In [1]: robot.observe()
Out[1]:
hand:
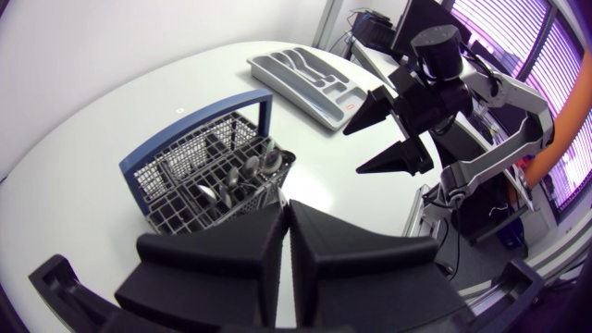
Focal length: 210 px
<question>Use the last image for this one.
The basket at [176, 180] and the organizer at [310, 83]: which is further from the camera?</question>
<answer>organizer</answer>
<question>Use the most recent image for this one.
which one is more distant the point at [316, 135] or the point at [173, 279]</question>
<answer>point at [316, 135]</answer>
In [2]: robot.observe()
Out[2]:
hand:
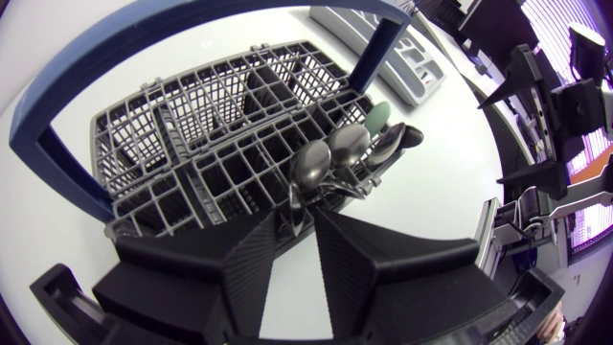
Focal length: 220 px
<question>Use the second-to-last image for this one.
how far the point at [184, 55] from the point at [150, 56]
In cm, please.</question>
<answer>14.8</answer>
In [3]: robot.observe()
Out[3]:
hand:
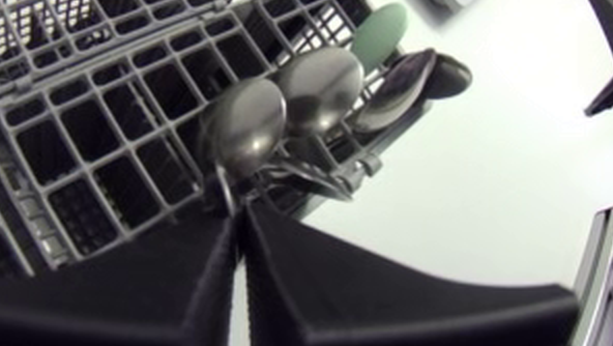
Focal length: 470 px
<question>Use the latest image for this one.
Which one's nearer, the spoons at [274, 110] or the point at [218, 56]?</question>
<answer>spoons at [274, 110]</answer>
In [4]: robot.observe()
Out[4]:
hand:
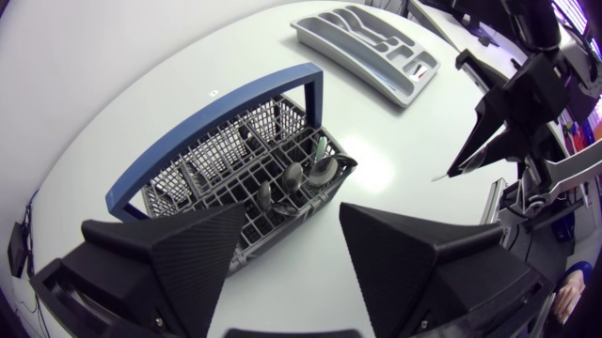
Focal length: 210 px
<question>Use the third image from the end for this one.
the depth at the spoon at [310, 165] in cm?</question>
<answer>11.6</answer>
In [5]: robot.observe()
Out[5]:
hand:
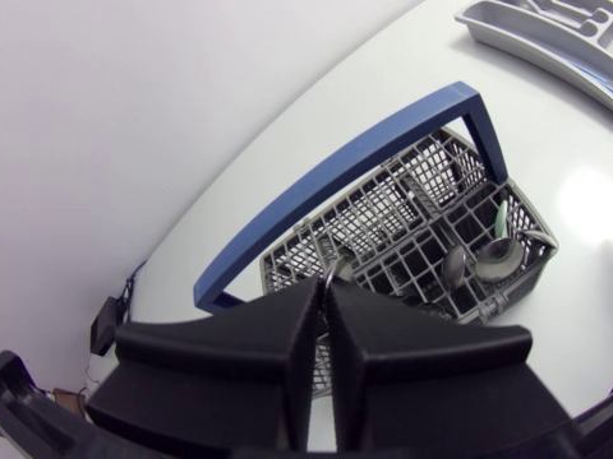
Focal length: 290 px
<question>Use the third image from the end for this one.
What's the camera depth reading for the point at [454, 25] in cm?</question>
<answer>44.1</answer>
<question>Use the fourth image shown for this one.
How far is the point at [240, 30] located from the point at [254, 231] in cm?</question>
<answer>60.8</answer>
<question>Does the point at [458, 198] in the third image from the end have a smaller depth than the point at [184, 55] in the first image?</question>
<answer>Yes</answer>
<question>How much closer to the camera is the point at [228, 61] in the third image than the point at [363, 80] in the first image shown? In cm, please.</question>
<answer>68.8</answer>
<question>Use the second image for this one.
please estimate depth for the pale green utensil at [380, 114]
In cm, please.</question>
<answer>14.8</answer>
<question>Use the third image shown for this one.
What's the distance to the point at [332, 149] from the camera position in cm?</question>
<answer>16.4</answer>
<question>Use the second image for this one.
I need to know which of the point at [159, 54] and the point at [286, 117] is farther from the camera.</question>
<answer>point at [159, 54]</answer>
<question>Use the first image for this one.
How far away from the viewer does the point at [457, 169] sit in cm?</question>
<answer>34.6</answer>
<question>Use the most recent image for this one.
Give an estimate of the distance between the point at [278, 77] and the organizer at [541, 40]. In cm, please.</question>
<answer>54.6</answer>
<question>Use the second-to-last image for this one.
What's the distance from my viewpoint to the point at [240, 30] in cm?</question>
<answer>57.3</answer>
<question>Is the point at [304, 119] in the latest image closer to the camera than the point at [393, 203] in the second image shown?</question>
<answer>No</answer>
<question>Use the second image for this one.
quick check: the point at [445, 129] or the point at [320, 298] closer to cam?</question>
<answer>point at [320, 298]</answer>
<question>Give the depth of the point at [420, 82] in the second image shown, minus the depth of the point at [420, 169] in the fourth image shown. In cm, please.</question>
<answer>5.8</answer>
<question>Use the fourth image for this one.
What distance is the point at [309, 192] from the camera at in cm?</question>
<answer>21.1</answer>
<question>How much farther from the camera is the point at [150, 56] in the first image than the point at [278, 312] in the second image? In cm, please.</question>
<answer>36.0</answer>
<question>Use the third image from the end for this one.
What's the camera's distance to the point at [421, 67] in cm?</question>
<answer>15.2</answer>
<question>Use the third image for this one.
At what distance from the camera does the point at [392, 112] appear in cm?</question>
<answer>15.7</answer>
